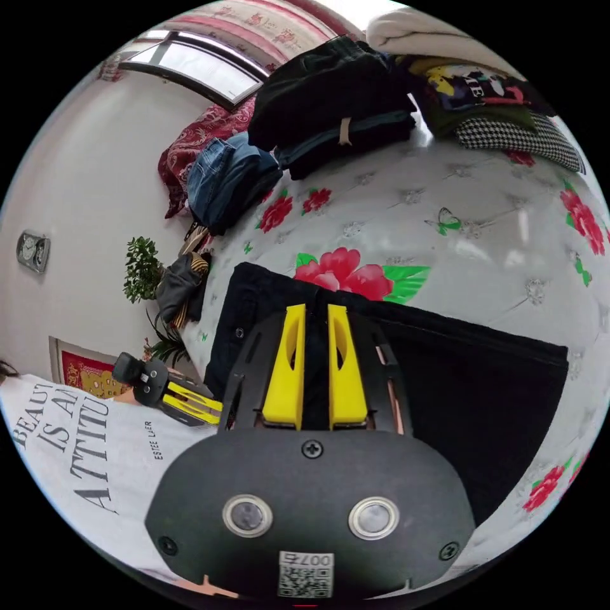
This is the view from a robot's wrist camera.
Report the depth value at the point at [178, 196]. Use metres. Approx. 1.128 metres
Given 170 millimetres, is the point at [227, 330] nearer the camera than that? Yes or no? No
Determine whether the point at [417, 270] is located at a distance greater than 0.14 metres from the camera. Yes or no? Yes
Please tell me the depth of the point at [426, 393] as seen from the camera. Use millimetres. Approx. 151 millimetres
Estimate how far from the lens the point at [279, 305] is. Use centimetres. Approx. 28.4 centimetres
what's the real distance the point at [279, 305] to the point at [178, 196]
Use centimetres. Approx. 167.3 centimetres
